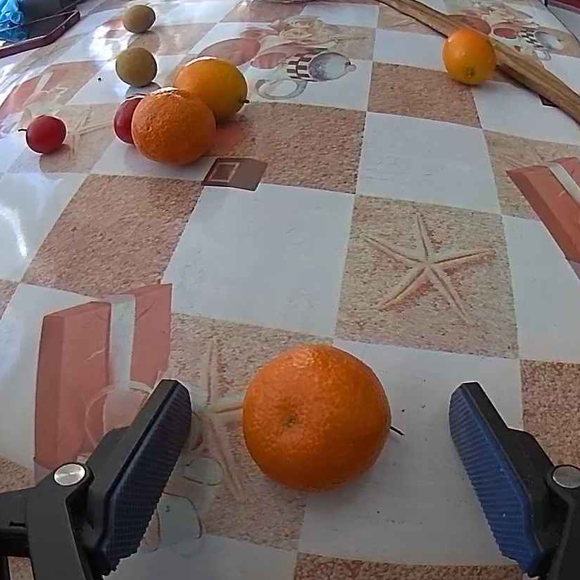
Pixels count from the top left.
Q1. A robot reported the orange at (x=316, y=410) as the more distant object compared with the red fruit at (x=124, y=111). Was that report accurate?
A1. no

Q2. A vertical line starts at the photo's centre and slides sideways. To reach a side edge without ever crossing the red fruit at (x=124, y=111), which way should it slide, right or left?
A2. right

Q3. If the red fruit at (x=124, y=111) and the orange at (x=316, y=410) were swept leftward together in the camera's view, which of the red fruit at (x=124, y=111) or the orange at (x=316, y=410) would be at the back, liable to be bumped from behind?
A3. the orange

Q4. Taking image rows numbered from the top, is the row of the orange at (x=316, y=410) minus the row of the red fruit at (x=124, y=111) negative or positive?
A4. positive

